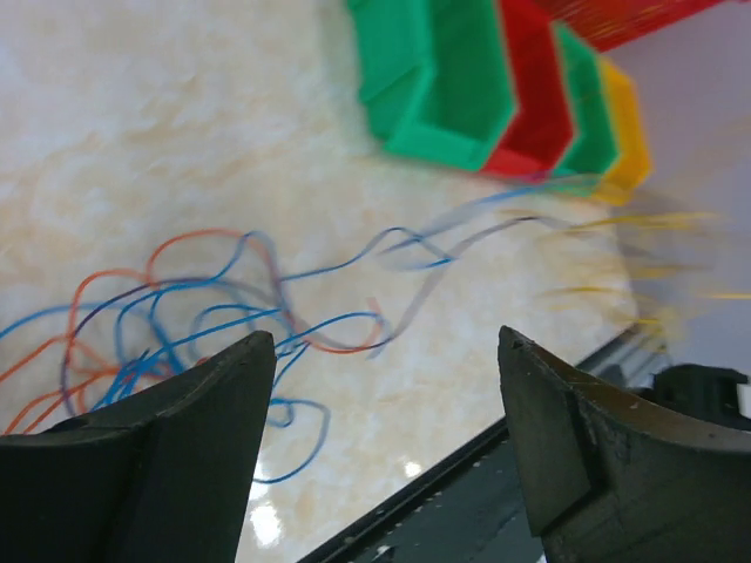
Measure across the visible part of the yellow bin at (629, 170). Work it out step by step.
Physical size ≈ 18.6 cm
Edges: (620, 205), (626, 75)
Size in the image = √((626 − 620)² + (205 − 75)²) = 130 px
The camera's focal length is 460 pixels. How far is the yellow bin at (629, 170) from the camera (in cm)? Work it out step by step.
Depth = focal length × physical size ÷ size in the image = 460 × 18.6 ÷ 130 = 65.8 cm
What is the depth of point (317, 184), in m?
0.344
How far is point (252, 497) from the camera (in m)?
0.267
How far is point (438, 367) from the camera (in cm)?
39.3
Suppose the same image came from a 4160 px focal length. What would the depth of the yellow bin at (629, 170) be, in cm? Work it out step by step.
Depth = focal length × physical size ÷ size in the image = 4160 × 18.6 ÷ 130 = 595.2 cm
